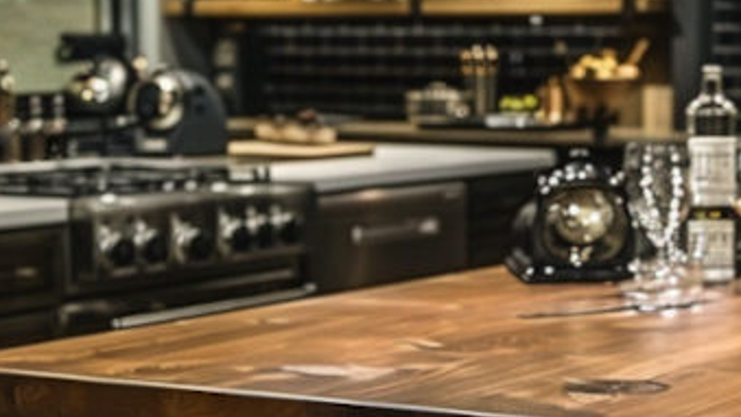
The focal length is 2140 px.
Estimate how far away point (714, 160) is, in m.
3.59
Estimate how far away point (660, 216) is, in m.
3.52
